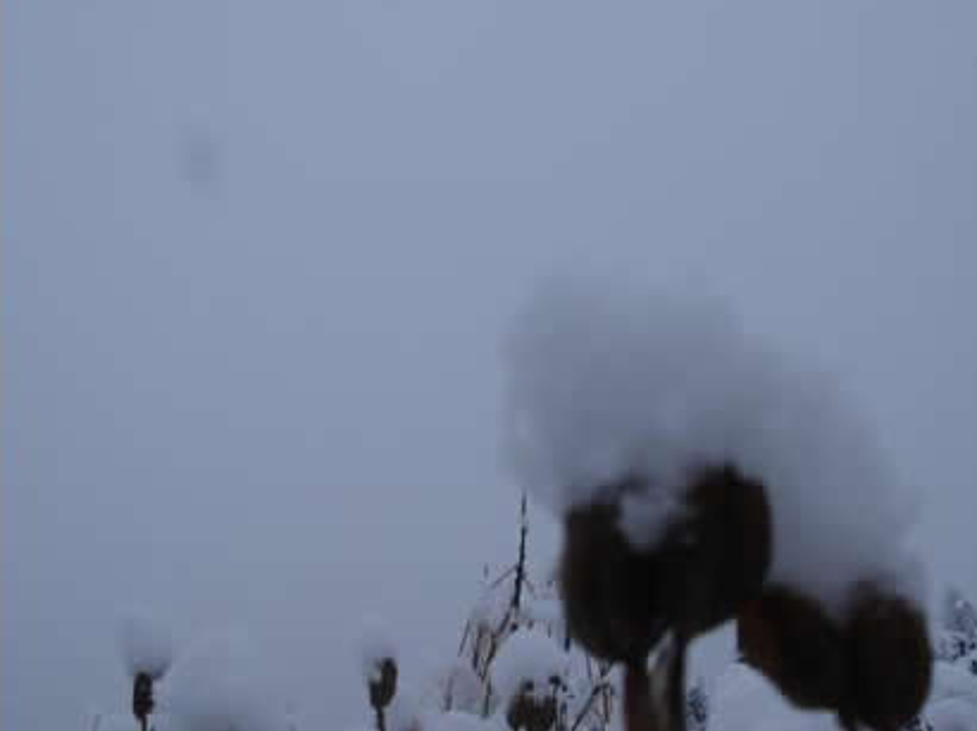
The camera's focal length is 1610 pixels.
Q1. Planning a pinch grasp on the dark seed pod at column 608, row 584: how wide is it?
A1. 12 millimetres

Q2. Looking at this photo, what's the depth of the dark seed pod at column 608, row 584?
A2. 208 millimetres

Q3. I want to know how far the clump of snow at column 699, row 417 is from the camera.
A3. 217 millimetres

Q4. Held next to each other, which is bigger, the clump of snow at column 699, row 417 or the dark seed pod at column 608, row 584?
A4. the clump of snow

